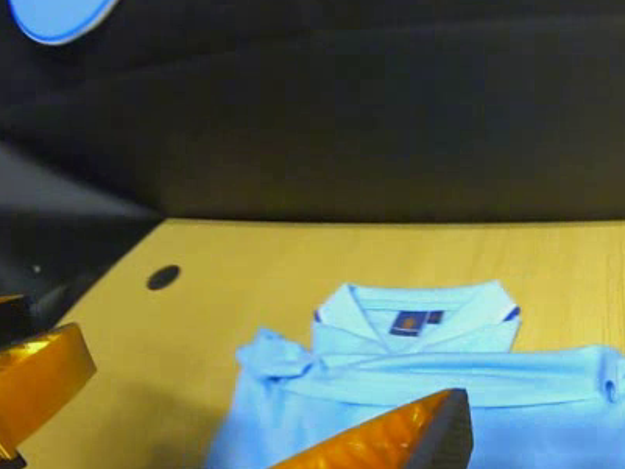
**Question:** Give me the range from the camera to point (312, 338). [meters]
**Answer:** Somewhere near 0.444 m.

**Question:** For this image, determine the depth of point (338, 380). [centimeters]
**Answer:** Approximately 39.0 cm.

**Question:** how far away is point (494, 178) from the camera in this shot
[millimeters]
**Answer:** I'd estimate 436 mm.

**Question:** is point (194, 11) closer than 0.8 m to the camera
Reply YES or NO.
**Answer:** YES

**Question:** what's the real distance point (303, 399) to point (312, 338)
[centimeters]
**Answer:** I get 7.3 cm.

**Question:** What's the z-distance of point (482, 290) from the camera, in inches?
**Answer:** Roughly 15.9 in.

